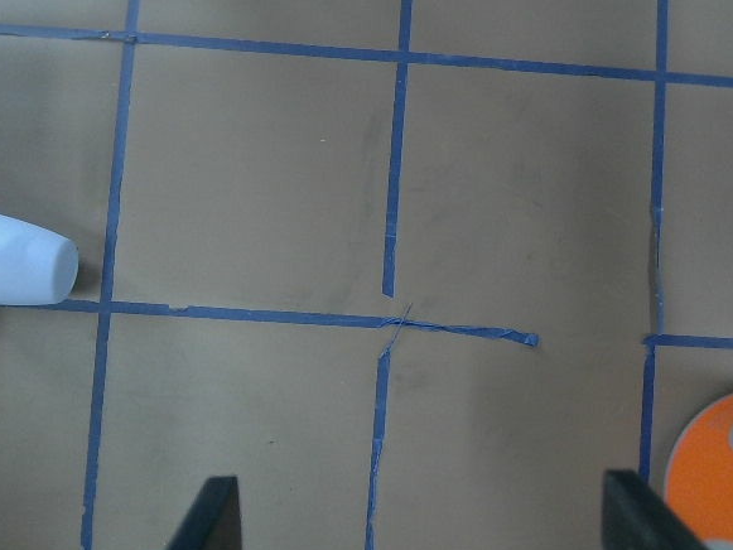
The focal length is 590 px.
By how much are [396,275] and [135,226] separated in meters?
0.232

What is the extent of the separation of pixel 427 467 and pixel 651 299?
0.250m

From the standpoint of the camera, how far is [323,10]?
0.523 metres

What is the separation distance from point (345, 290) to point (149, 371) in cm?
18.3

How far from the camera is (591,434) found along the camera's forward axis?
1.692 feet

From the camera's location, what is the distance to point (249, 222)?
1.690 ft

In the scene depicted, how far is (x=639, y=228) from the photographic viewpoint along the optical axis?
20.61 inches

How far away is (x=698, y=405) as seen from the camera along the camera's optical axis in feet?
1.703

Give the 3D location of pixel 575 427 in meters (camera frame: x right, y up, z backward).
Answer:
(0.185, -0.134, -0.516)

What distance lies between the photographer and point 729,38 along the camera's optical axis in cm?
53.1

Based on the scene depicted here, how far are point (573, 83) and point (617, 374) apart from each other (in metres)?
0.263

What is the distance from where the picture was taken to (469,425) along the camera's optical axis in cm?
51.3

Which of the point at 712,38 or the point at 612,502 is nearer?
the point at 612,502

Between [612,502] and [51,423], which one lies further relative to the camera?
[51,423]

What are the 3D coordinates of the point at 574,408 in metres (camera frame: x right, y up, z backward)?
(0.184, -0.118, -0.516)

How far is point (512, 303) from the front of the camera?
0.518 m

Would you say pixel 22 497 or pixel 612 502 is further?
pixel 22 497

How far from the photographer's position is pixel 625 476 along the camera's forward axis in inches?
5.41

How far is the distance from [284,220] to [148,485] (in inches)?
10.11

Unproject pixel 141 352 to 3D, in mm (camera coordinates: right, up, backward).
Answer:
(-194, -67, -509)

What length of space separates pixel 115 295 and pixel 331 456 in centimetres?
23.3
